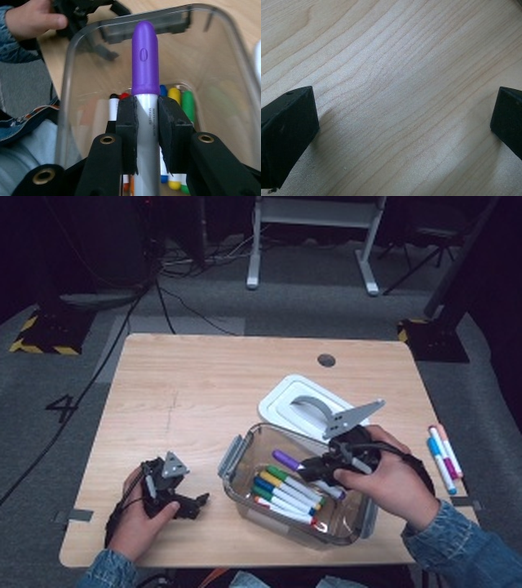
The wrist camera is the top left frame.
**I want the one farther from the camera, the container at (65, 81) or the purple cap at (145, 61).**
container

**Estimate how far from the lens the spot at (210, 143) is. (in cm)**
6.6

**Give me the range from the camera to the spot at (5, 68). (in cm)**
118.9

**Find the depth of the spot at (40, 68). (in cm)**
113.5

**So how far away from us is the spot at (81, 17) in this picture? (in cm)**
28.2

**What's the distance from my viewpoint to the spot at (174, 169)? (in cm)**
7.7

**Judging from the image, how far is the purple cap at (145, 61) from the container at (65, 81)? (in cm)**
9.3

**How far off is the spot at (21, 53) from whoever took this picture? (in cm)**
34.1

